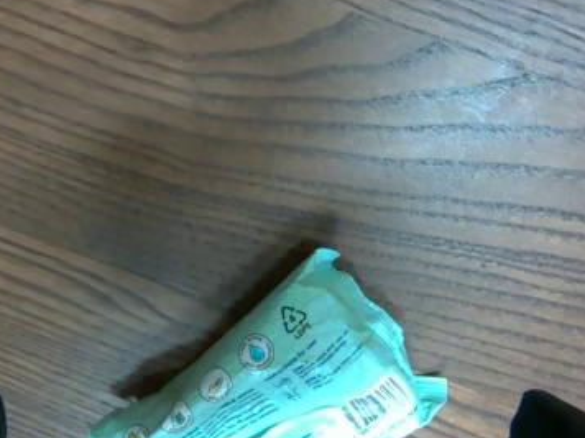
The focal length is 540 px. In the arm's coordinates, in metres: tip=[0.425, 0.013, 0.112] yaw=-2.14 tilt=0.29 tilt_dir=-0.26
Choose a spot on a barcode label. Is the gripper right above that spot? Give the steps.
Barcode label: pixel (382, 406)
Going straight down, the gripper lands at: (276, 258)
Error right in the picture ≈ 0.041 m
Error up in the picture ≈ -0.050 m
Picture right, in the arm's axes = (cos(yaw), sin(yaw)) = (cos(-2.14), sin(-2.14)) = (-0.539, -0.842)
Picture up, in the arm's axes = (-sin(yaw), cos(yaw)) = (0.842, -0.539)
Move = error right × picture right + error up × picture up = 0.041 × (-0.539, -0.842) + (-0.050) × (0.842, -0.539) = (-0.064, -0.008) m
New position = tip + move = (0.425, 0.013) + (-0.064, -0.008) = (0.361, 0.005) m
Length of the move = √((-0.064)² + (-0.008)²) = 0.064 m
Lined up (within 0.02 m)? 0.064 ≥ 0.02, so no
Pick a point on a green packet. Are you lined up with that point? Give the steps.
Green packet: pixel (301, 394)
Going straight down, the gripper lands at: (276, 258)
Error right in the picture ≈ 0.011 m
Error up in the picture ≈ -0.044 m
Picture right, in the arm's axes = (cos(yaw), sin(yaw)) = (cos(-2.14), sin(-2.14)) = (-0.539, -0.842)
Picture up, in the arm's axes = (-sin(yaw), cos(yaw)) = (0.842, -0.539)
Move = error right × picture right + error up × picture up = 0.011 × (-0.539, -0.842) + (-0.044) × (0.842, -0.539) = (-0.043, 0.014) m
New position = tip + move = (0.425, 0.013) + (-0.043, 0.014) = (0.382, 0.027) m
Length of the move = √((-0.043)² + 0.014²) = 0.045 m
Lined up (within 0.02 m)? 0.045 ≥ 0.02, so no
